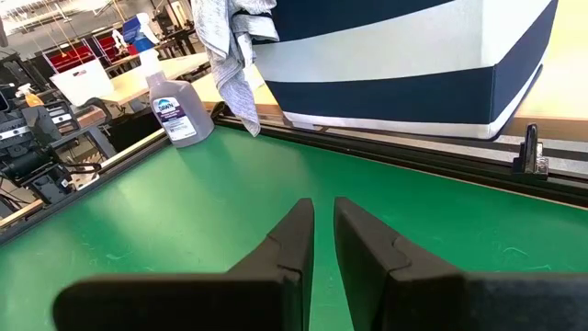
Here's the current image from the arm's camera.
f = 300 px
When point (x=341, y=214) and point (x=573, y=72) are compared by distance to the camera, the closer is point (x=341, y=214).
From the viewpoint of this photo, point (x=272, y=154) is 52 cm away.
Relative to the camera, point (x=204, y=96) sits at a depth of 98 cm.
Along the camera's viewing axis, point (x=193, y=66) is 203 cm out.
